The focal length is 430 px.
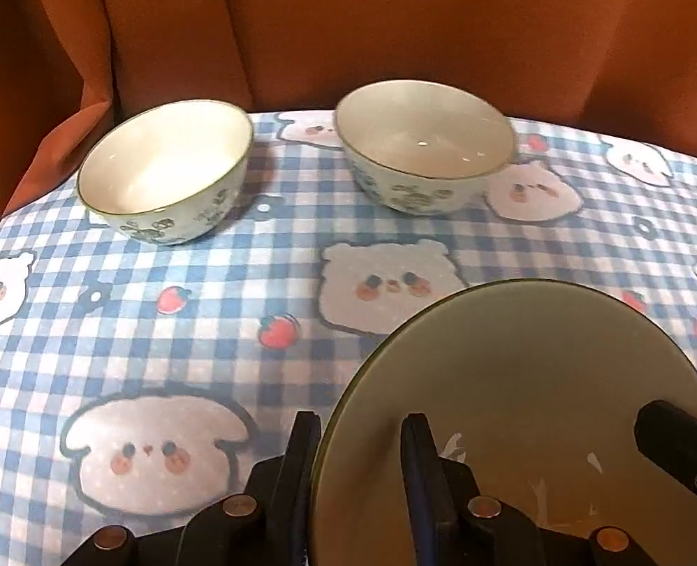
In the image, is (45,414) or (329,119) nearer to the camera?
(45,414)

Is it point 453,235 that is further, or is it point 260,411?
point 453,235

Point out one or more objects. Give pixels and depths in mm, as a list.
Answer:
- pale green-rimmed plate (519, 384): 128 mm

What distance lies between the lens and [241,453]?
218mm

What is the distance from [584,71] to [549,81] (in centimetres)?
4.2

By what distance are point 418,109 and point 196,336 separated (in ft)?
0.78

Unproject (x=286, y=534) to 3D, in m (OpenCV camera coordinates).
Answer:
(-0.012, 0.047, 0.070)

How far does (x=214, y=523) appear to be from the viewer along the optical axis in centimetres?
6.8

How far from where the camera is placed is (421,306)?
278mm

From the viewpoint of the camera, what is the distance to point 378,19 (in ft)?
1.08

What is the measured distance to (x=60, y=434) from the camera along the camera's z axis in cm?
21.5

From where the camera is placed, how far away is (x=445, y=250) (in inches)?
12.07

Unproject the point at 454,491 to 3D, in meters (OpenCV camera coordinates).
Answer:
(0.022, 0.043, 0.080)

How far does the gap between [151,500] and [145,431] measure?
1.65 inches

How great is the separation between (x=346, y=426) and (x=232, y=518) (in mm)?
37

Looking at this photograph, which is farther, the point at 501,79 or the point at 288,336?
the point at 501,79

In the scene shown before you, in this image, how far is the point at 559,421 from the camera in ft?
0.41

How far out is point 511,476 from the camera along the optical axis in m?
0.13
